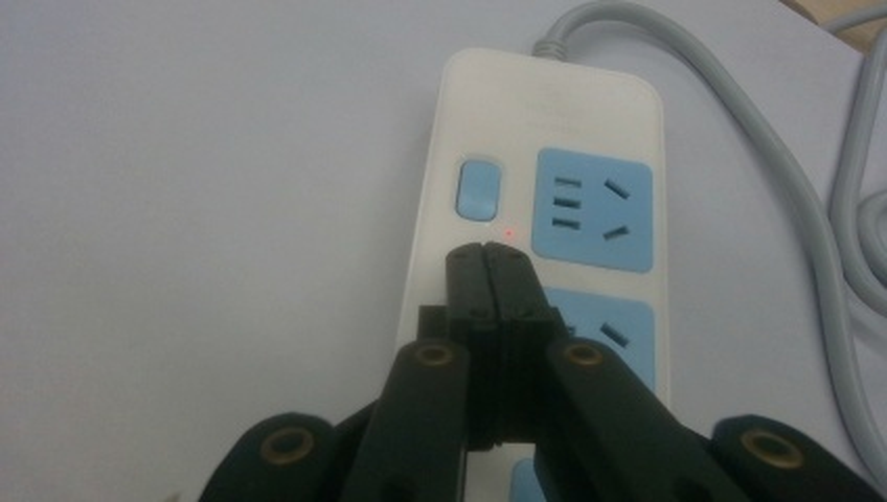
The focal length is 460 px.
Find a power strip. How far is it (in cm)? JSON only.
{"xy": [547, 166], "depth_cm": 13.3}
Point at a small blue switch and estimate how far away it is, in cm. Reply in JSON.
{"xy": [478, 178], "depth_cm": 13.1}
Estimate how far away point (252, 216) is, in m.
0.15
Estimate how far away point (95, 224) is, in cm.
14.7
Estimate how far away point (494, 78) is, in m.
0.14
